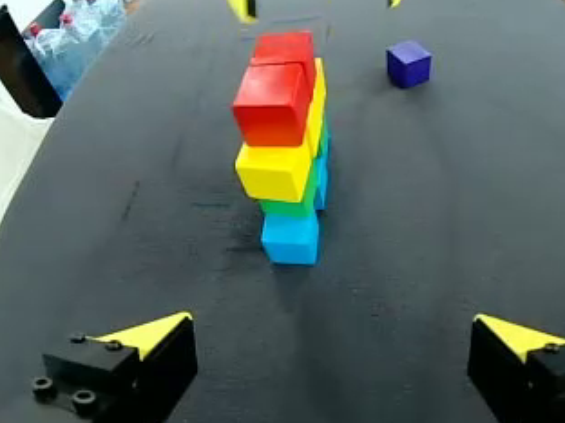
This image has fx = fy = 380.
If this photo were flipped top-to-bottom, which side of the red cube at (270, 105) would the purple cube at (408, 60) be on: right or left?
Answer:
Right.
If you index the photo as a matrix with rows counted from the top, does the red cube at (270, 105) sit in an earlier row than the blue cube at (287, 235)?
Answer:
Yes.
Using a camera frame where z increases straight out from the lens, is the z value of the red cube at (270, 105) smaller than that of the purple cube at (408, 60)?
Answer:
Yes.
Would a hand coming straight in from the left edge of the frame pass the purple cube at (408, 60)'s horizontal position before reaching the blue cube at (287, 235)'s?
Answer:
No.
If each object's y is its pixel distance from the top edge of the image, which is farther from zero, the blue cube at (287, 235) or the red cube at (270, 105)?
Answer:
The blue cube.
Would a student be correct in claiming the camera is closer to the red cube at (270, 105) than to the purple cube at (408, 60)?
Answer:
Yes.
